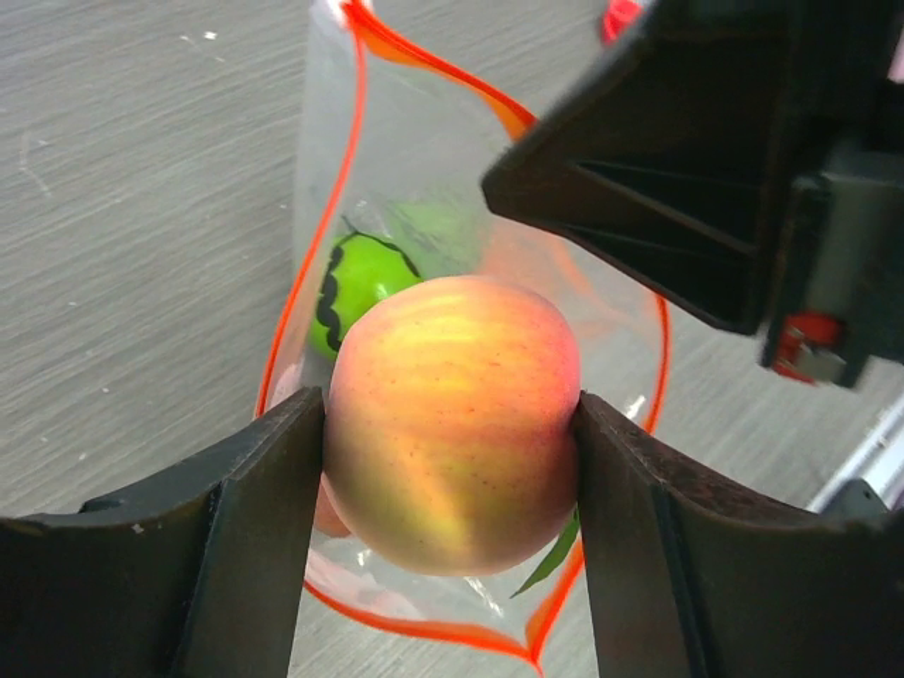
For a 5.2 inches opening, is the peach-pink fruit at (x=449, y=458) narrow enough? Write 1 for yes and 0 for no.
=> 1
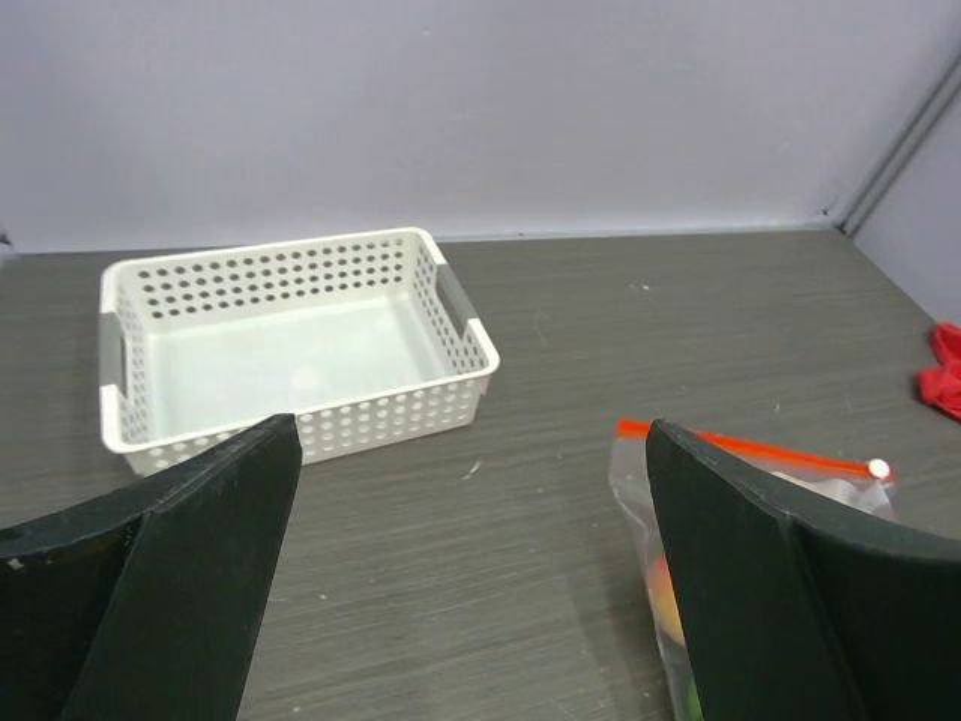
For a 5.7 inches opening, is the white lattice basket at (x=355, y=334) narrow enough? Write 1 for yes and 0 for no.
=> 0
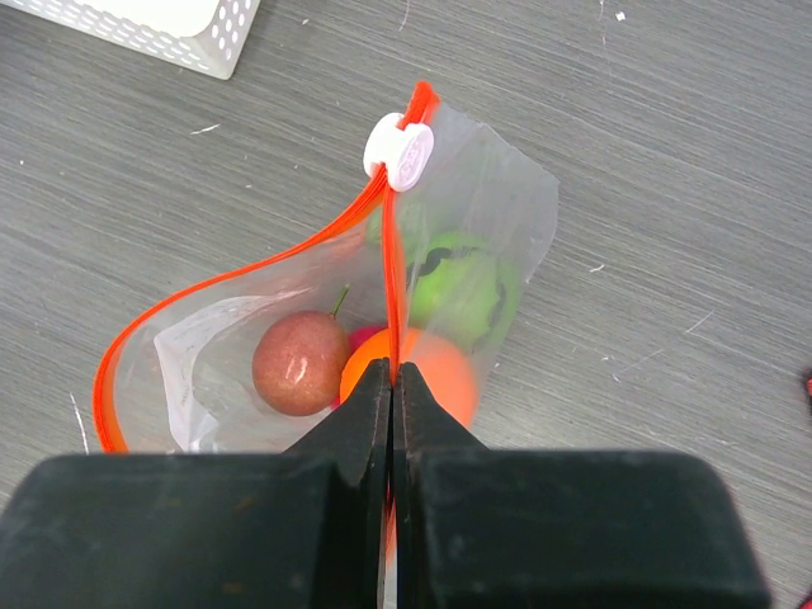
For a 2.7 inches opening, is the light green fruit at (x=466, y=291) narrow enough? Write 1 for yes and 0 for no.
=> 0
